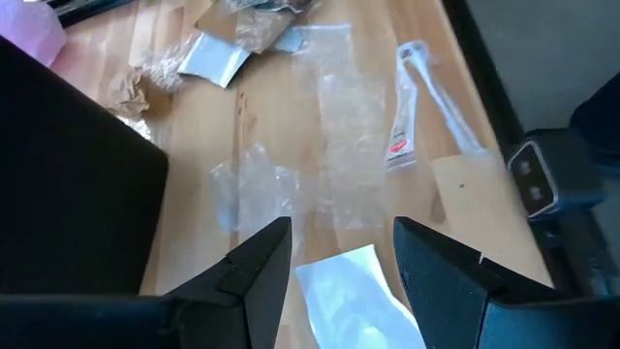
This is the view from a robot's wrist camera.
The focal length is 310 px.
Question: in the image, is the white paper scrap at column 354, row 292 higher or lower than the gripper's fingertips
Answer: lower

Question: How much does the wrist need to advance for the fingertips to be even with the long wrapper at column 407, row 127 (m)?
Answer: 0.181

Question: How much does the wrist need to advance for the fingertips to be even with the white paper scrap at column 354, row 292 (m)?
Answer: 0.099

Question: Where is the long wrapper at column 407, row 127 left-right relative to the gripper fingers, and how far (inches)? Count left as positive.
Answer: -2.9

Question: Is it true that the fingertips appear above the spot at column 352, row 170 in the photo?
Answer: no

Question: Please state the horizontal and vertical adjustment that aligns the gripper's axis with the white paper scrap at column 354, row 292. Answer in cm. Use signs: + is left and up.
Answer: -2.2, -11.0

